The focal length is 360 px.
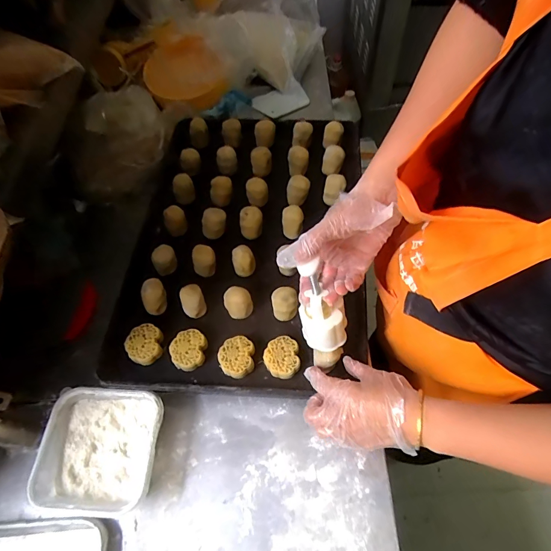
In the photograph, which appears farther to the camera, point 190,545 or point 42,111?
point 42,111

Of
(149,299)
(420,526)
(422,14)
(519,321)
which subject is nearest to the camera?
(519,321)

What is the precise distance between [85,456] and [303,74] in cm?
99.4

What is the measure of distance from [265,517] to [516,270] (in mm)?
462

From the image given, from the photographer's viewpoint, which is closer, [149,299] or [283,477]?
[283,477]

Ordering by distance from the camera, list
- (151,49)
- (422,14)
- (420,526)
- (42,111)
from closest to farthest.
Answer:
(42,111)
(151,49)
(420,526)
(422,14)

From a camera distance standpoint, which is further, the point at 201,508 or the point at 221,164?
the point at 221,164

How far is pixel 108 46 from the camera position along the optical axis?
0.926m

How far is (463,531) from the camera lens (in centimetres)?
115.5

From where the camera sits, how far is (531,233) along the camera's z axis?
224 millimetres

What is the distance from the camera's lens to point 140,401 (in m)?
0.552

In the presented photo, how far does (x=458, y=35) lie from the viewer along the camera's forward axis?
0.361 metres

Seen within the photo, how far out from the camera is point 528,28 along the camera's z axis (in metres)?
0.216

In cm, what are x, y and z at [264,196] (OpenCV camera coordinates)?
(-1.8, -14.9, 70.6)

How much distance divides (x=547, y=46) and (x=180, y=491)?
2.025ft

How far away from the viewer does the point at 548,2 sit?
0.655 feet

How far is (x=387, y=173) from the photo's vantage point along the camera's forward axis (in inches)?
15.97

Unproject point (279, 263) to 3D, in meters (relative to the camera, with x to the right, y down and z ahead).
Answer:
(0.006, -0.011, 0.389)

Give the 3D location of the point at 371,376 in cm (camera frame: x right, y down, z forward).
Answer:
(12.3, 13.0, 44.2)

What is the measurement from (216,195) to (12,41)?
390mm

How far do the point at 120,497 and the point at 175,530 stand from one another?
0.089 metres

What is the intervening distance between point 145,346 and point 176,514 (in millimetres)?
243

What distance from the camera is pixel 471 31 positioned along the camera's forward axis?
13.82 inches
